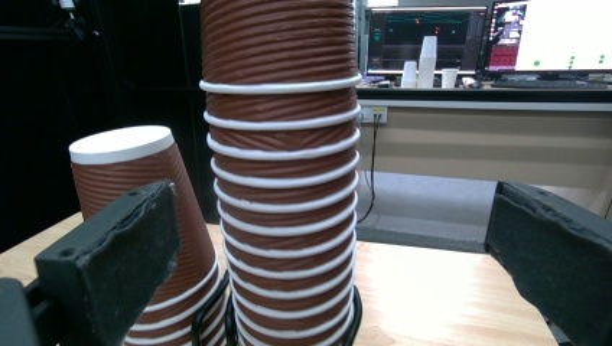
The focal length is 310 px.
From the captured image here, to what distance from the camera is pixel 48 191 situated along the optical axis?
1.22 meters

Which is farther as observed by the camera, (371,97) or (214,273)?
(371,97)

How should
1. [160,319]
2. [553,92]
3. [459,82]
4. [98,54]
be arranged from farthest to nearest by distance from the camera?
[459,82], [98,54], [553,92], [160,319]

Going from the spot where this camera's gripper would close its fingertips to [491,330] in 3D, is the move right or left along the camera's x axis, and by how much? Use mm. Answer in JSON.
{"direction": "right", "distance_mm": 200}

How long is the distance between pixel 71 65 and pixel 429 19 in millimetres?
1692

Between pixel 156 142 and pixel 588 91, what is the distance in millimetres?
1292

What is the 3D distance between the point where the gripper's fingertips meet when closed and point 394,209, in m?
1.68

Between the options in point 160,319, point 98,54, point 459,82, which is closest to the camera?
point 160,319

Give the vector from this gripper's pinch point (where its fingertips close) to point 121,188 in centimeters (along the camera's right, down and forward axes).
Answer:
(-11.8, 0.3, 7.4)

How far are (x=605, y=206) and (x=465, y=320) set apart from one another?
5.177 ft

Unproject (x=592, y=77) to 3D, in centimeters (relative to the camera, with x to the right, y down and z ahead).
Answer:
(140.3, -46.7, 152.3)

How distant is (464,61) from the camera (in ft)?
5.62

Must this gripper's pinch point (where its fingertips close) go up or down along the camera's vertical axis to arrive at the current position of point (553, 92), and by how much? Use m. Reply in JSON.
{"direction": "up", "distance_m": 0.266}

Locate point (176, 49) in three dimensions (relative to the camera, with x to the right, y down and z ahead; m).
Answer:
(-0.540, -0.518, 1.316)

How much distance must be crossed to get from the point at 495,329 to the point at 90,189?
1.361ft

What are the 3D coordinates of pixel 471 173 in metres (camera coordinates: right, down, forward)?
(0.803, 0.005, 1.512)

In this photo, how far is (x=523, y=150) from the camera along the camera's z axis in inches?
55.72

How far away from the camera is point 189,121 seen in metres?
1.41

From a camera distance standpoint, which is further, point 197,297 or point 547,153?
point 547,153

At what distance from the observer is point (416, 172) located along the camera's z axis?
157.6cm

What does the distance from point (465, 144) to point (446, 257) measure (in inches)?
45.76

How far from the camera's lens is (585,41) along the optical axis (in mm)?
1505

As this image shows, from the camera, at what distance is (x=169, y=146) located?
20.6 cm

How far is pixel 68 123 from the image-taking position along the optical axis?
1251mm

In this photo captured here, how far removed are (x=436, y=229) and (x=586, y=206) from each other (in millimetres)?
660

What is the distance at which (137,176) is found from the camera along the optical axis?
18.9cm

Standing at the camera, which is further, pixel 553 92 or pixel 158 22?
pixel 158 22
